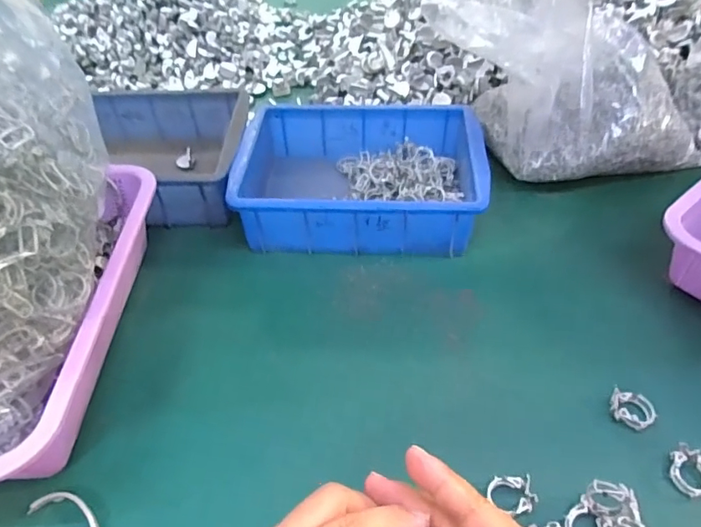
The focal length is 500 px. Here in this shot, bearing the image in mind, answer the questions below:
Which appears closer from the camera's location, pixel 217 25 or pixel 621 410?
pixel 621 410

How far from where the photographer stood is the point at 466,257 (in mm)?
496

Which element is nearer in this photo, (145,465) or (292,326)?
(145,465)

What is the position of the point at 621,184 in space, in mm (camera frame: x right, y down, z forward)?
(299, -87, 553)

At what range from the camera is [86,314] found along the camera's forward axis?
361 millimetres

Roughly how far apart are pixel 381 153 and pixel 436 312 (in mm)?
226

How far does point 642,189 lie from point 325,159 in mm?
355

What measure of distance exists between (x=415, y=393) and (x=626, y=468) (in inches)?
6.11

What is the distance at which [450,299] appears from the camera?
1.506 feet

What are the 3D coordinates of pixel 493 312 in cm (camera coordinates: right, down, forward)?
(12.8, 4.4, 44.7)

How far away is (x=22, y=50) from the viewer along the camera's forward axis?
302mm

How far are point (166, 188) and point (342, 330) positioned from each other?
23.4cm

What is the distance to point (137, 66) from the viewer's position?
71.0cm

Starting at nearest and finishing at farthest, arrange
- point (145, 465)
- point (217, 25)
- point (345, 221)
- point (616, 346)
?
point (145, 465) → point (616, 346) → point (345, 221) → point (217, 25)

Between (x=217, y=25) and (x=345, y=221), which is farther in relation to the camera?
(x=217, y=25)

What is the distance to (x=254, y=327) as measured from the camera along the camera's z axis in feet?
1.45

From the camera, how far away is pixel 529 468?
0.35 meters

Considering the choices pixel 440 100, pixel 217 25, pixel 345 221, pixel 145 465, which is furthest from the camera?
pixel 217 25

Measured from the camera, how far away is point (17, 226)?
0.29 meters

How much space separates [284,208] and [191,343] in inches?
5.72

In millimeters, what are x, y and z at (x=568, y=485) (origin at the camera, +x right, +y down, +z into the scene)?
(148, 151, 339)

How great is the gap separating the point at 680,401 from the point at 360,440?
0.795 ft

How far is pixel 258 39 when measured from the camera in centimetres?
79.5
